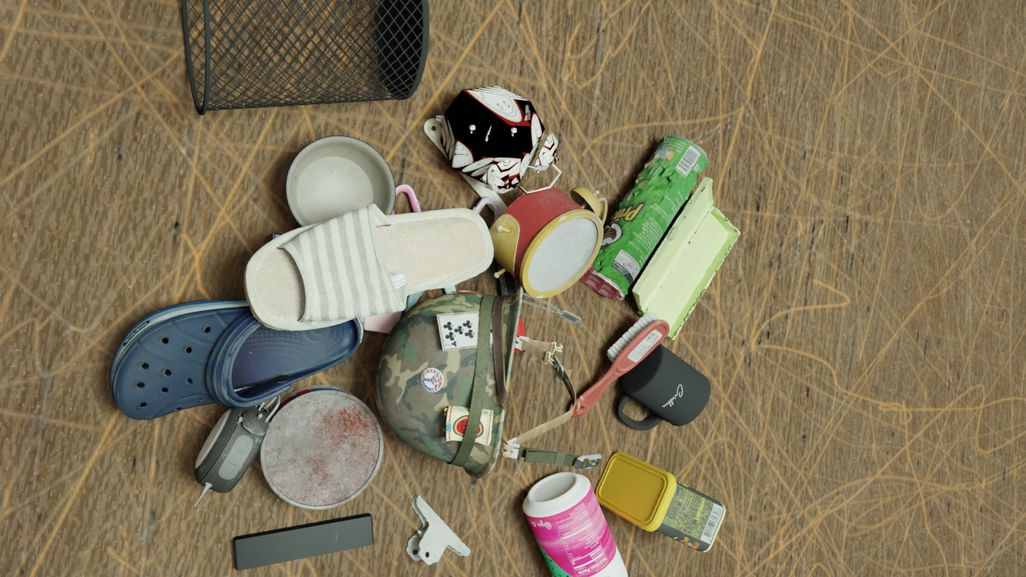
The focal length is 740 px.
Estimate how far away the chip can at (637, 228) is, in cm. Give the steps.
Edges: (691, 142), (595, 291)
Actual size parallel to the image plane ≈ 22.8 cm
Apparent size = √((691 - 595)² + (291 - 142)²) = 177 px
Depth = focal length × actual size / apparent size = 740 × 22.8 / 177 = 95.3 cm
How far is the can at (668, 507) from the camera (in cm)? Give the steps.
Edges: (601, 475), (718, 529)
Actual size parallel to the image plane ≈ 16.4 cm
Apparent size = √((718 - 601)² + (529 - 475)²) = 129 px
Depth = focal length × actual size / apparent size = 740 × 16.4 / 129 = 94.1 cm
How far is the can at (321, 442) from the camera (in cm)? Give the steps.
Edges: (260, 449), (382, 449)
Actual size parallel to the image plane ≈ 13.5 cm
Apparent size = 382 - 260 = 122 px
Depth = focal length × actual size / apparent size = 740 × 13.5 / 122 = 81.9 cm
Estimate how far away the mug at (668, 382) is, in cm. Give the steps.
Edges: (619, 388), (711, 388)
Actual size parallel to the image plane ≈ 12.0 cm
Apparent size = 711 - 619 = 92 px
Depth = focal length × actual size / apparent size = 740 × 12.0 / 92 = 96.5 cm
